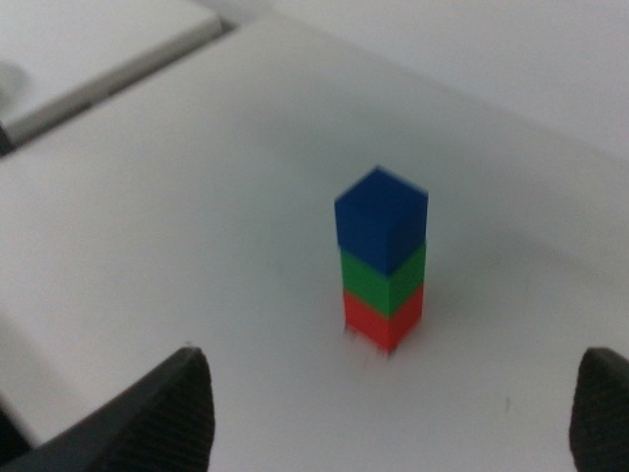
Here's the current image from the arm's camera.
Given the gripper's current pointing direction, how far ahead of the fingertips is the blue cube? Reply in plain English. Something like 30.5 cm.
